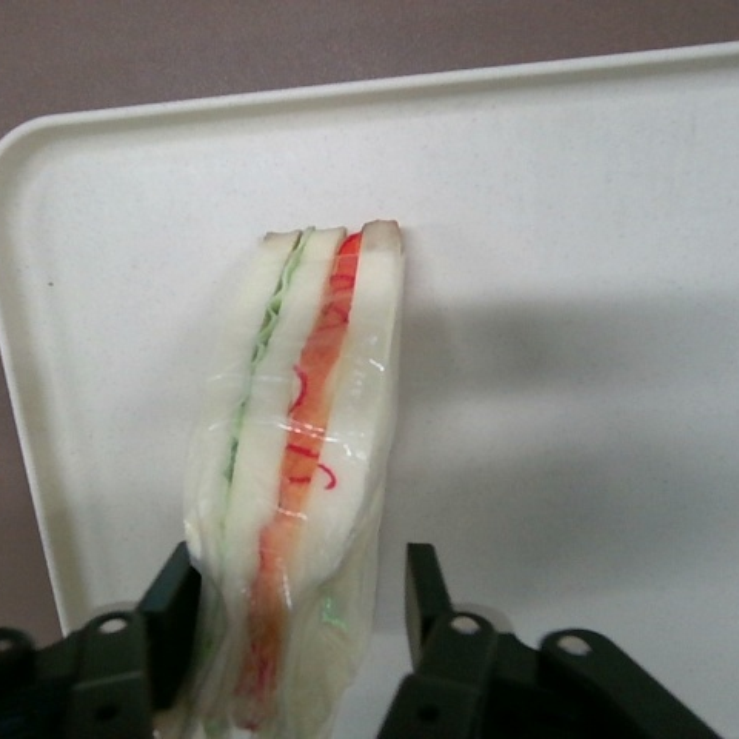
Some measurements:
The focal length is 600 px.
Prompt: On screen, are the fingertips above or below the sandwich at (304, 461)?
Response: below

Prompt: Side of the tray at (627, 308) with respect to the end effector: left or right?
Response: right

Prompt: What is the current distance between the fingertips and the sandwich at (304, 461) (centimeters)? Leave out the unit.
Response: 4

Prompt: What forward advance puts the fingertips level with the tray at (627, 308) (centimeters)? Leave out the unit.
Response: 5

